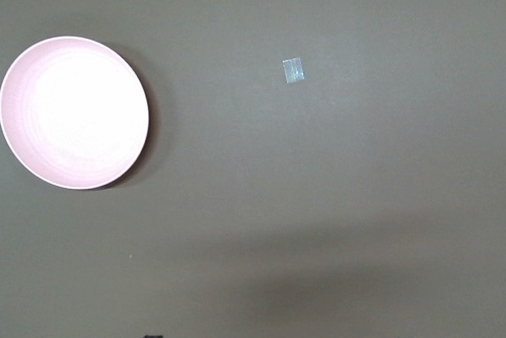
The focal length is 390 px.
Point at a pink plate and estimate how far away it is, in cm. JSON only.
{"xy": [74, 119], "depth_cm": 53.4}
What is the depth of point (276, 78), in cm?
52.8
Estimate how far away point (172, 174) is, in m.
0.547
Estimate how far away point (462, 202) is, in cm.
54.6
